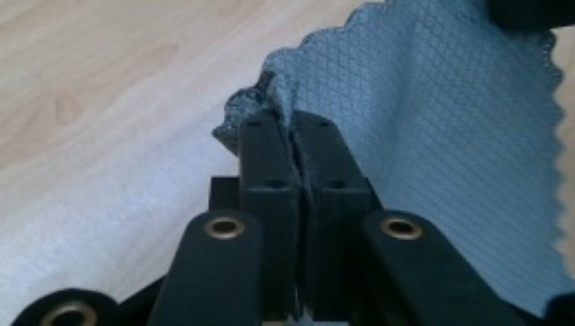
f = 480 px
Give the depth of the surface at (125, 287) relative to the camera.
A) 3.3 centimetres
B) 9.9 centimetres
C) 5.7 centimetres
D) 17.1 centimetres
D) 17.1 centimetres
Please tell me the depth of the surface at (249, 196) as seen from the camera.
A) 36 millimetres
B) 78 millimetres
B) 78 millimetres
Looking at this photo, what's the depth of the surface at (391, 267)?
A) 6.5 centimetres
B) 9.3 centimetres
A) 6.5 centimetres
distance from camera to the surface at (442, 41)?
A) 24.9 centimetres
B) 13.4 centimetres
B) 13.4 centimetres
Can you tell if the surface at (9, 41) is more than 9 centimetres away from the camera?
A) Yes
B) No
A) Yes
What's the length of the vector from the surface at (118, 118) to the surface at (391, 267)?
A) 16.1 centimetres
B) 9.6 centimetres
A) 16.1 centimetres
